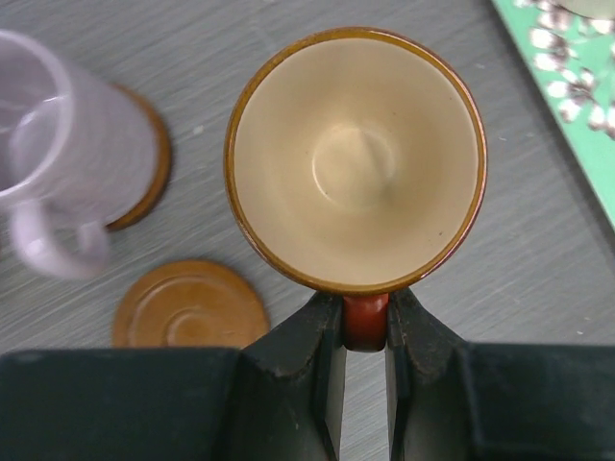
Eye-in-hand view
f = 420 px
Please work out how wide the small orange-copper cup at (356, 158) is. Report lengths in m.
about 0.064 m
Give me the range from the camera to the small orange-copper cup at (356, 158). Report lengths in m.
about 0.106 m
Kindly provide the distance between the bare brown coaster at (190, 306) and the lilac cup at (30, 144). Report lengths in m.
about 0.149 m
